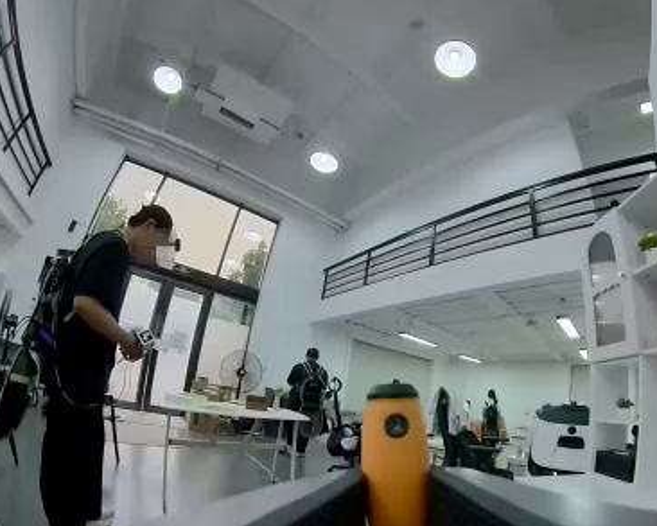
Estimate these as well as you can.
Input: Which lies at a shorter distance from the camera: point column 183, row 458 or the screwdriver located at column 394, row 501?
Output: screwdriver located at column 394, row 501
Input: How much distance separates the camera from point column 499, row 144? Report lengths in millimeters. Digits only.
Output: 3887
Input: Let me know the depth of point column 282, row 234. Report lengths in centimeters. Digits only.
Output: 595.7
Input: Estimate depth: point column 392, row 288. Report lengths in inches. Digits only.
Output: 163.2
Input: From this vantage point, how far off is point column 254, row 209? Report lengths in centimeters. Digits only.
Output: 594.4
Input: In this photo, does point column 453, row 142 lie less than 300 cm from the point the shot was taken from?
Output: No.
